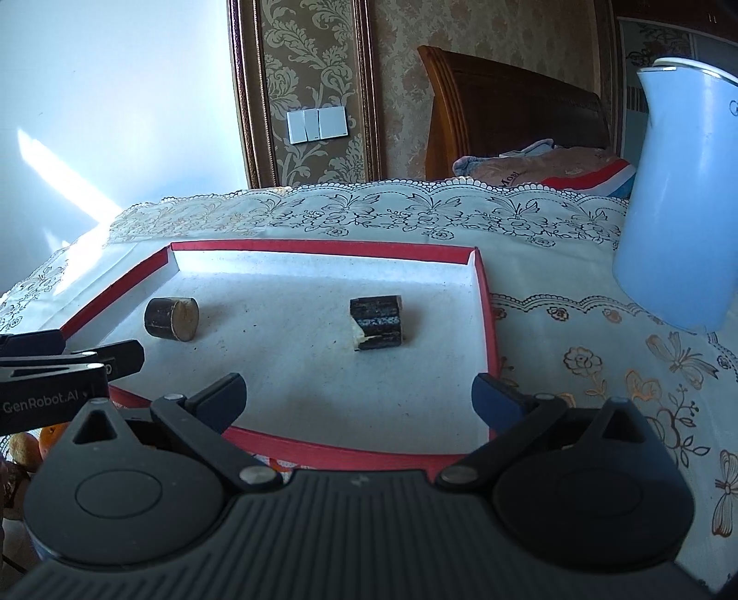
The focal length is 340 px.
Out of the point at [300, 289] and the point at [307, 17], which one is the farther away?
Answer: The point at [307, 17].
What's the depth to the point at [328, 359] (cm)? A rough figure will do.
Answer: 22 centimeters.
What is the distance between the camera and the point at [100, 430] (cm)? A rough figure will do.
Answer: 7 centimeters.
Estimate the distance between the camera and the point at [536, 429]. Answer in cm. A rough figure will do.
Answer: 7 centimeters.
